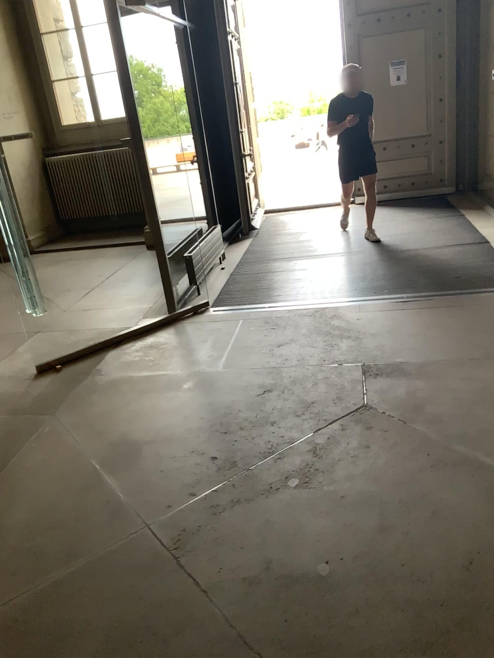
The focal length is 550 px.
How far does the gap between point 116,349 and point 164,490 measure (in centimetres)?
177

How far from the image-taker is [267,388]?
316 cm

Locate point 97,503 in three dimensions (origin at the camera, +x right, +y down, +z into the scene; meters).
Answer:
(-0.65, 0.77, 2.39)

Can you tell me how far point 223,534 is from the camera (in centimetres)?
212

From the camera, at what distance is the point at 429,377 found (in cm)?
302

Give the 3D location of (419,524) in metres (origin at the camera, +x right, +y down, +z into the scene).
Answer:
(0.63, 0.73, 2.04)

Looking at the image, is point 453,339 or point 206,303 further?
point 206,303

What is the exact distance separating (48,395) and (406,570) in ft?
7.90

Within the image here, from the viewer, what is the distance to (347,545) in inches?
78.4

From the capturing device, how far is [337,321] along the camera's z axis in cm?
394

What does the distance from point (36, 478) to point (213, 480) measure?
879 mm

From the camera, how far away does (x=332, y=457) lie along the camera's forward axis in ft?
8.16

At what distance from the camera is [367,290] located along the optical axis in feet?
14.6

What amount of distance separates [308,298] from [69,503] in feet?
8.60

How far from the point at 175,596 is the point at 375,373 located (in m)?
1.74

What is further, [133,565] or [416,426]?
[416,426]

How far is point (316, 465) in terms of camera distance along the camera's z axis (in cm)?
245

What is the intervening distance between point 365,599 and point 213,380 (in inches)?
69.4

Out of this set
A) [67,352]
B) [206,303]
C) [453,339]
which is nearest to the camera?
[453,339]

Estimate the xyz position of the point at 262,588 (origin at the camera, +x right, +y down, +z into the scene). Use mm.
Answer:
(49, 884, 1861)

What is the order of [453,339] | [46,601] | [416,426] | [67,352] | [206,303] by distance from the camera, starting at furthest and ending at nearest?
1. [206,303]
2. [67,352]
3. [453,339]
4. [416,426]
5. [46,601]

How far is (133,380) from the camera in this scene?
3.48 metres
